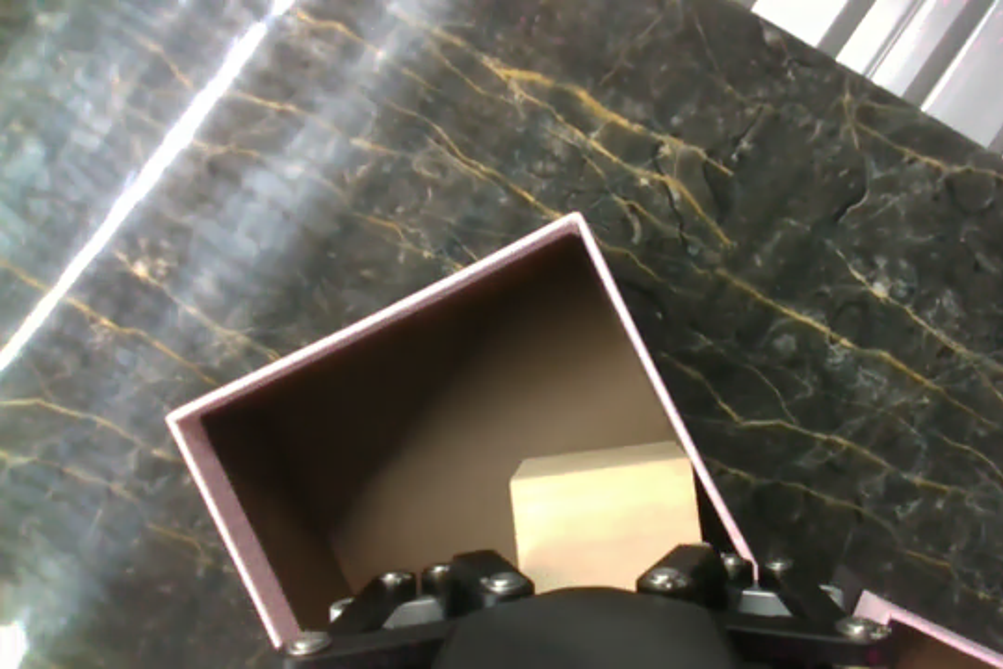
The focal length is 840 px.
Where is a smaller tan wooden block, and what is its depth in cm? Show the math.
Pixel: (604, 502)
Edges: (514, 531), (695, 509)
Size in pixels = sqrt((695 - 514)^2 + (531 - 509)^2) = 182 px
Physical size ≈ 5.9 cm
Depth = focal length * physical size / size in pixels = 840 * 5.9 / 182 = 27.2 cm
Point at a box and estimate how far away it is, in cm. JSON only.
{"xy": [357, 448], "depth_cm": 33.0}
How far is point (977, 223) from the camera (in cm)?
33.5
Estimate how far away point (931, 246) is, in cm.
33.5
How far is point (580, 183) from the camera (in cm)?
33.7
